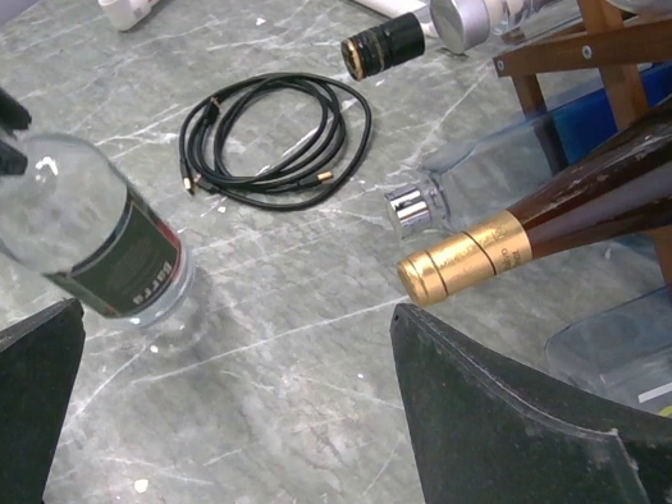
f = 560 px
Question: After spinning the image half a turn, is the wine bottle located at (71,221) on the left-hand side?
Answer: No.

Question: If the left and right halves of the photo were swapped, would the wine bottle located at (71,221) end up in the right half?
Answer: Yes.

